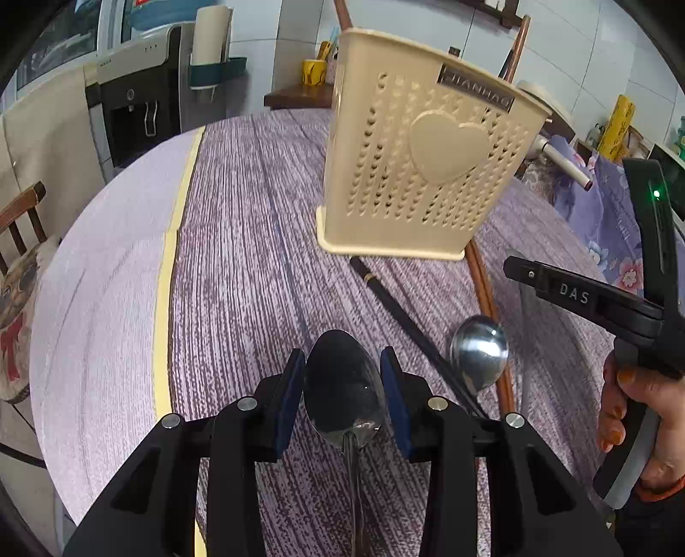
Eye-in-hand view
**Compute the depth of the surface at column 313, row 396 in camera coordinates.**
102mm

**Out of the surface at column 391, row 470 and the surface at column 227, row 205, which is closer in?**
the surface at column 391, row 470

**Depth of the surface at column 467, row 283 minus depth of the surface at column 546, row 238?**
-94mm

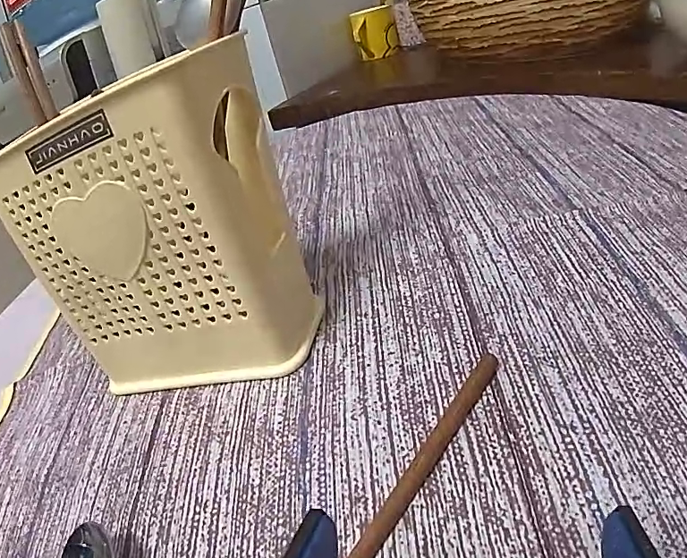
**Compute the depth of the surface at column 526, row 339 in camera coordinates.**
234mm

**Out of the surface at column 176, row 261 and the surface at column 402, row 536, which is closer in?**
the surface at column 402, row 536

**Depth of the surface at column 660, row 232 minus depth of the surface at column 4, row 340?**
-177mm

